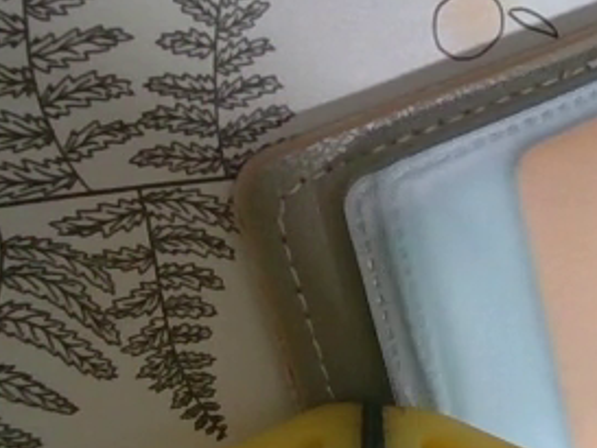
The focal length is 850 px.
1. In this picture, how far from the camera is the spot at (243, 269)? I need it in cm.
8.8 centimeters.
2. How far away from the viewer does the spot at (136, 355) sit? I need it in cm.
I'd estimate 8.7 centimeters.
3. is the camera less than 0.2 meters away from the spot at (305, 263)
yes
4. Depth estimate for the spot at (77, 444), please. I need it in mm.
Somewhere near 88 millimeters.
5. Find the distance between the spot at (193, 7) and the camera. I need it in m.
Its depth is about 0.077 meters.
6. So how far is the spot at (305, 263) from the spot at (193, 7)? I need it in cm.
It's about 2.8 centimeters.
